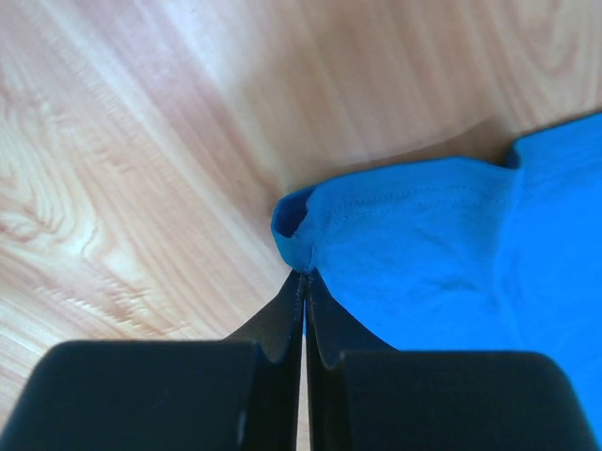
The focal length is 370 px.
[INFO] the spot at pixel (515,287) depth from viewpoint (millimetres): 181
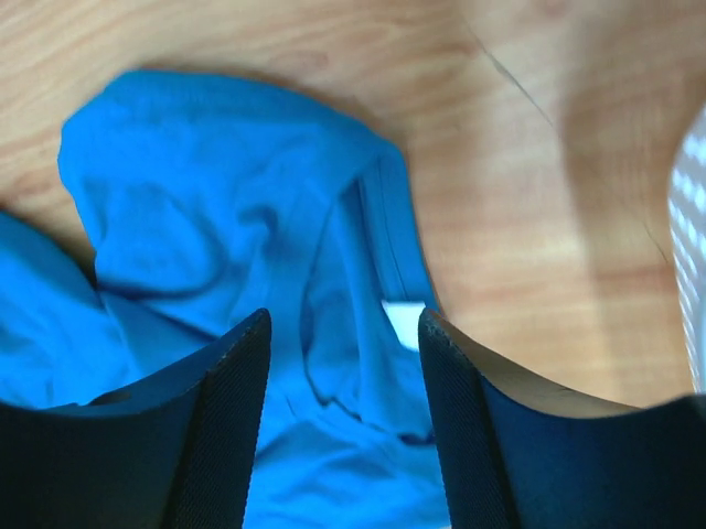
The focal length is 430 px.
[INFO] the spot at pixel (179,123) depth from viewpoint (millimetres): 174
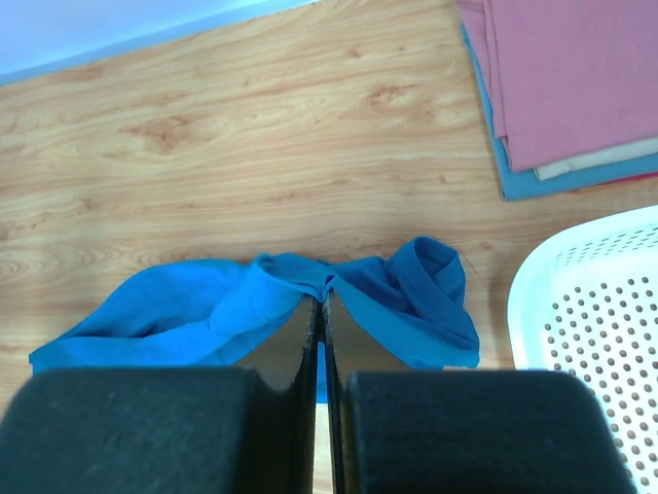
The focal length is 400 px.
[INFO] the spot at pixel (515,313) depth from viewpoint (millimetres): 302
